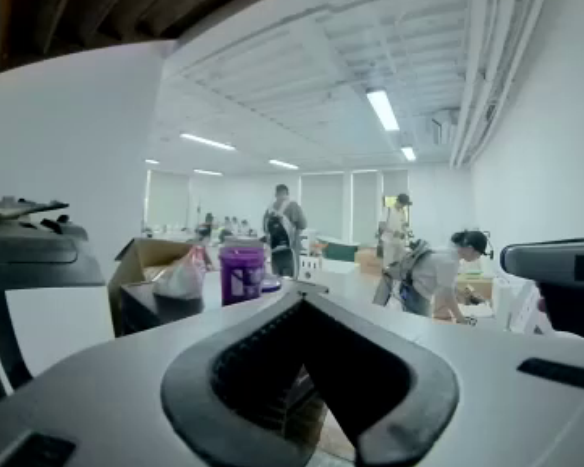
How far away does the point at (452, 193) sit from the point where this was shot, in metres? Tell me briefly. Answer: In this image, the depth of the point at (452, 193) is roughly 4.47 m.
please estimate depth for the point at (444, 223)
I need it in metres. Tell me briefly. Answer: The point at (444, 223) has a depth from the camera of 4.63 m.
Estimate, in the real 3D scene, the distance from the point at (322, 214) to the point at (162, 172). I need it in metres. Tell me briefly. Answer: The point at (322, 214) and the point at (162, 172) are 3.83 m apart.
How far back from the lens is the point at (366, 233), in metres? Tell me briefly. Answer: The distance between the lens and the point at (366, 233) is 5.64 m.
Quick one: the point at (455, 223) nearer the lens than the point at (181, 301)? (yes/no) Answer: no
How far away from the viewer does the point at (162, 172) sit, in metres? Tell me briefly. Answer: The camera sees the point at (162, 172) at a depth of 4.89 m.
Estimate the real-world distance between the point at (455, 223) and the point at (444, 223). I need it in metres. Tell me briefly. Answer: The estimated distance from the point at (444, 223) to the point at (455, 223) is 0.23 m.
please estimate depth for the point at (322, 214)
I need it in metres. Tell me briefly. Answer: In this image, the depth of the point at (322, 214) is roughly 5.94 m.
